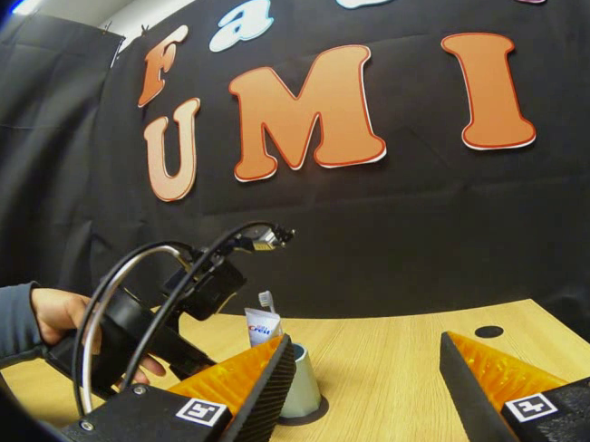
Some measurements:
the depth at pixel (287, 302) (cm)?

Estimated at 70.9cm.

What's nearer the camera in this picture, pixel (217, 54) or pixel (351, 167)?

Looks like pixel (351, 167).

What's the depth of pixel (469, 29) in this frame (cm)?

It's roughly 40.7cm from the lens.

How far back from pixel (443, 93) is pixel (340, 151) along the optical axis (cm)?

About 10.6cm further away.

the depth at pixel (419, 127) (cm)?

Roughly 49.1cm from the viewpoint.

How distant is pixel (287, 302) from pixel (469, 29) (cm)?

roughly 78.0cm

